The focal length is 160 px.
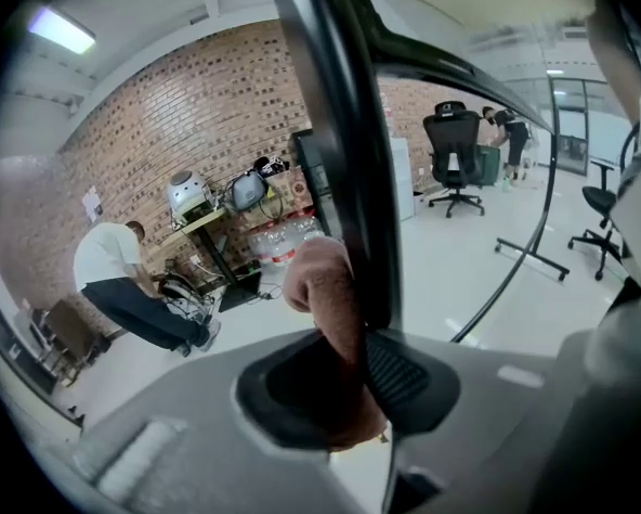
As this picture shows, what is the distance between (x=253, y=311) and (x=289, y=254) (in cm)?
50.3

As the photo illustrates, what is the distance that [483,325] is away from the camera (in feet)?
1.662

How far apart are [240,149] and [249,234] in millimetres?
754

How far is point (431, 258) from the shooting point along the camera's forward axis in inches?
38.66

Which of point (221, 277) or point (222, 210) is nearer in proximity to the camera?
point (222, 210)

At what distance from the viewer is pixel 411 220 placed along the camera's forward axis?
1495 mm

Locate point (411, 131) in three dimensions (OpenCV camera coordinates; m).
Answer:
(1.084, -1.531, 1.489)

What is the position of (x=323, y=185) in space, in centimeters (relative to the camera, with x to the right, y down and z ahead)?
(1.4, -51.9, 113.3)

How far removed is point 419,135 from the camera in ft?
5.024

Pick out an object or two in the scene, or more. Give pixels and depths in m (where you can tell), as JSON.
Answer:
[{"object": "cloth", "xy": [328, 297], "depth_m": 0.098}, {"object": "dark frame bar", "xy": [345, 136]}]

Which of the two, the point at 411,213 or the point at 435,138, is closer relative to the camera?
the point at 435,138

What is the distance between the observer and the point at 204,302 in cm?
146.5

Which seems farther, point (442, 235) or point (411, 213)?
point (411, 213)

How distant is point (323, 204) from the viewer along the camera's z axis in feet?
3.913

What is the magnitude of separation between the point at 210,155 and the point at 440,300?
6.462ft

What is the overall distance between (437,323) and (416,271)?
1.299ft

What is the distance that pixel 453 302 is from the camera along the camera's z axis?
2.222 feet

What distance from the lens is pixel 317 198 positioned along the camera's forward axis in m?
1.166
